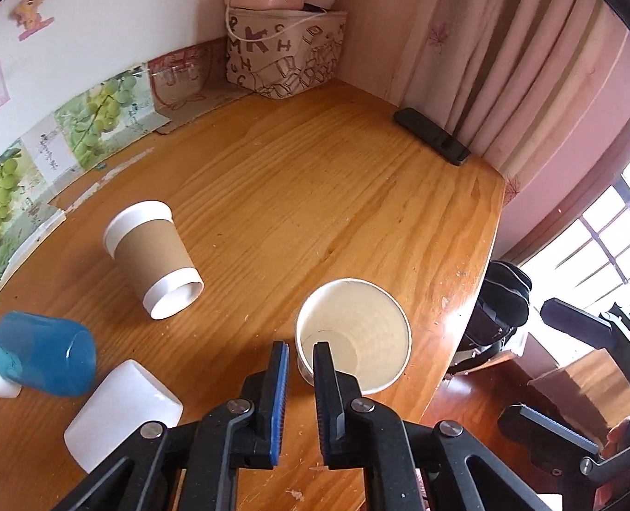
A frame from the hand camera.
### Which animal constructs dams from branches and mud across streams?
The beaver

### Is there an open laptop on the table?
No, there is not.

### Estimate the true distance between the brown-sleeved cup at (152, 258) and the white paper cup at (353, 334). Answer in a sentence.
My estimate is 16.0 centimetres.

### Give me the depth of the wooden table at (298, 191). Tell me briefly.
Somewhere near 32.5 centimetres.

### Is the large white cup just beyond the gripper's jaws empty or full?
Empty

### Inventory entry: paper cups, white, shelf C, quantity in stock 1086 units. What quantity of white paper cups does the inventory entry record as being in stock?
The entry records 1086 units in stock.

### How far away from the viewer does the brown-sleeved cup at (152, 258) sit? Tell me briefly.
Estimated at 19.1 centimetres.

### Need depth of the white paper cup at (353, 334) from the camera. Tell me briefly.
Roughly 19.4 centimetres from the viewpoint.

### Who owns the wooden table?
The photo cannot show that.

